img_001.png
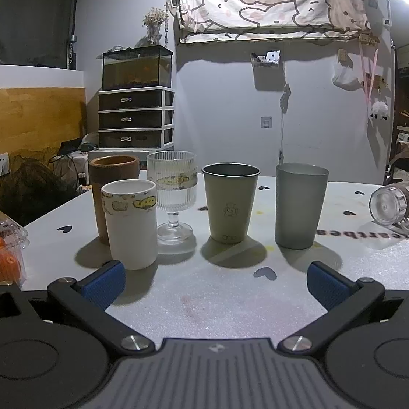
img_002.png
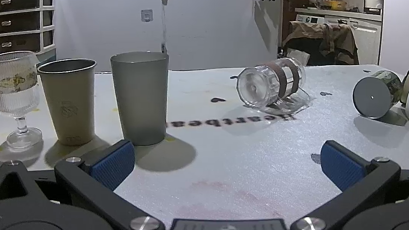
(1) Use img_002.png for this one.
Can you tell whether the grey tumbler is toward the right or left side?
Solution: left
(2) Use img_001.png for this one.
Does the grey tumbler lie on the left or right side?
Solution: right
